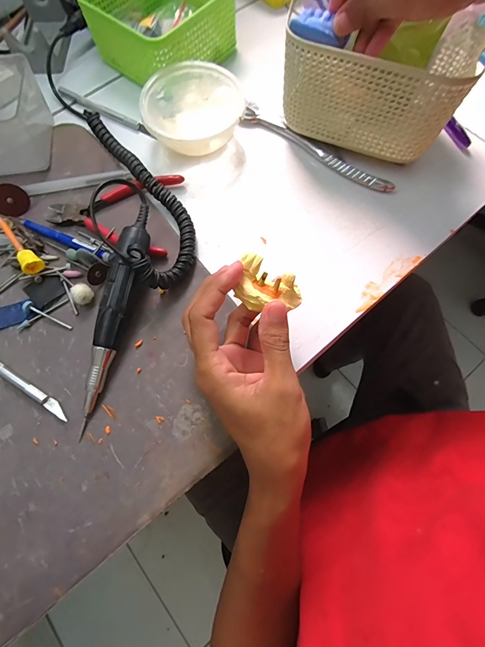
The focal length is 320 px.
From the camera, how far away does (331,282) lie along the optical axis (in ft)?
1.003

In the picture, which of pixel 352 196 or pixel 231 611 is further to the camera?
pixel 352 196

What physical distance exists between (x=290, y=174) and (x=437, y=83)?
0.452ft

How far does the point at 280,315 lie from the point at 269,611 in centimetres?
22.2

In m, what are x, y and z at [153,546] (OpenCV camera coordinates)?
(-0.247, 0.614, 0.903)

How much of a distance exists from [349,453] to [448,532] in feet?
0.706

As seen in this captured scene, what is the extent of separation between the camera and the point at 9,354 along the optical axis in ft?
0.910

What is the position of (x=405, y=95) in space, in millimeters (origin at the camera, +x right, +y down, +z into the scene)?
(134, -188, 266)

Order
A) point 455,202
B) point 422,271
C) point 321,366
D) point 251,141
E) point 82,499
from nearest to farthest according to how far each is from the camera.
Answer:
point 82,499 < point 455,202 < point 251,141 < point 321,366 < point 422,271

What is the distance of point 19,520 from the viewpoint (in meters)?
0.239

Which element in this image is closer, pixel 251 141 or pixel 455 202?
pixel 455 202

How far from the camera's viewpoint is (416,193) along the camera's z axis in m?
0.327

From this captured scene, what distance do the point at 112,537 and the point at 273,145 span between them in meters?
0.389

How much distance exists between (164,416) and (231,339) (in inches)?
3.27

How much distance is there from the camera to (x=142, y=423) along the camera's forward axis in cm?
26.0

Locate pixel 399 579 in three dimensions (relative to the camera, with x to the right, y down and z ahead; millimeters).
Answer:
(105, 171, 219)

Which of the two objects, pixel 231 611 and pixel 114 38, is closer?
pixel 231 611

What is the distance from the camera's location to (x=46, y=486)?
0.246m

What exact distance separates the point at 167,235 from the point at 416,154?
25.1 cm

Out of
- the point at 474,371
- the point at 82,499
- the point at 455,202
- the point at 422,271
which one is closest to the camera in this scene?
the point at 82,499

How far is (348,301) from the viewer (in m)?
0.297

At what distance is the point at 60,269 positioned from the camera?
0.300 metres

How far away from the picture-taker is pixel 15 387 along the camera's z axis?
268 millimetres
